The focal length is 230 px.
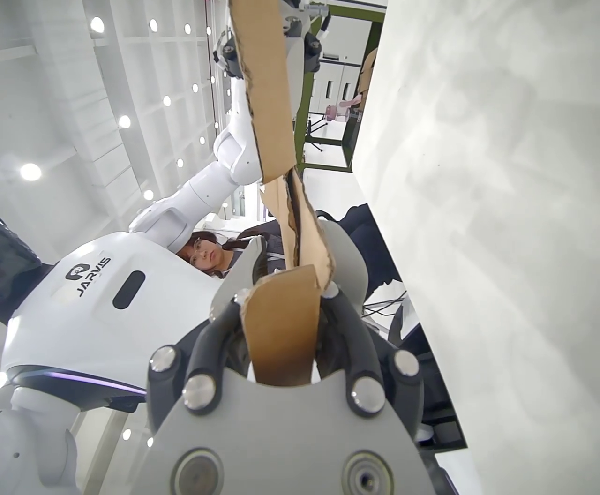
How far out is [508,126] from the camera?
191 millimetres

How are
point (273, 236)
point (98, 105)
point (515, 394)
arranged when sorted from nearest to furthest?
1. point (515, 394)
2. point (273, 236)
3. point (98, 105)

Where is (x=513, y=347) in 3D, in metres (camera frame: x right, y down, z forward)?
(0.191, 0.097, 0.173)

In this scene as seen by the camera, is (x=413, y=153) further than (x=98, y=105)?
No

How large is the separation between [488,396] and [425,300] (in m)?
0.132

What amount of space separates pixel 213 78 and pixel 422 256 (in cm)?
823.3

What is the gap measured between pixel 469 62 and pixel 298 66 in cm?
21.6

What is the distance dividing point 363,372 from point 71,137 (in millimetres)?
5472

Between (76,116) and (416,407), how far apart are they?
535.4cm

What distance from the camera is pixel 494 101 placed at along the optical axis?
20.5 cm

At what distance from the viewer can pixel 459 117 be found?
0.256 metres

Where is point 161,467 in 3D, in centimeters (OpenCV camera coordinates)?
(-2.9, 5.2, 4.4)

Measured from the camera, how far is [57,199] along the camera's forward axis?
344.9 cm

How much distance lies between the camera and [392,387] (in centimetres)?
6.3

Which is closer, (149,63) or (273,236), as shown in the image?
(273,236)

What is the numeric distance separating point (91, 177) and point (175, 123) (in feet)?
8.159

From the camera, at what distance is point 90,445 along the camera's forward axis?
9.639 ft

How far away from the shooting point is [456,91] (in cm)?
25.9

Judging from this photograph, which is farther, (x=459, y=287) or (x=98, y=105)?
(x=98, y=105)

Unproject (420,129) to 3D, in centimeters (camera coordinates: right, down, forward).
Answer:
(20.1, -16.6, 33.8)

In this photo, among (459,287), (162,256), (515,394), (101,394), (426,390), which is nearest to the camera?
(515,394)

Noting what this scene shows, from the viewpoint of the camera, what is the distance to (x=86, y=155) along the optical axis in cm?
377.7

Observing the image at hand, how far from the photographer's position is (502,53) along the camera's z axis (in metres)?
0.192
